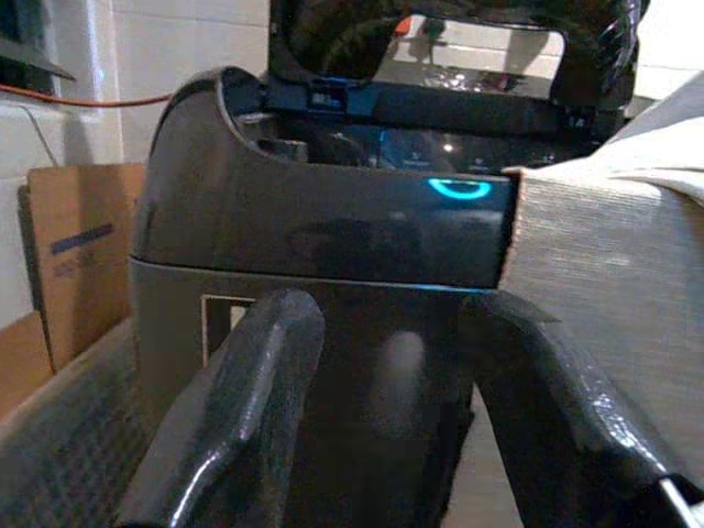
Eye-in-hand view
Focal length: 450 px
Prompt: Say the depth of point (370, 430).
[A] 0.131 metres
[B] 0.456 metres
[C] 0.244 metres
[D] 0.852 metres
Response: C

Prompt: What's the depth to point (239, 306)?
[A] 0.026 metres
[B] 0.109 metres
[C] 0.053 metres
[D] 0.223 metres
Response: D

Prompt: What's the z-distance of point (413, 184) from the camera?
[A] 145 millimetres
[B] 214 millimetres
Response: B

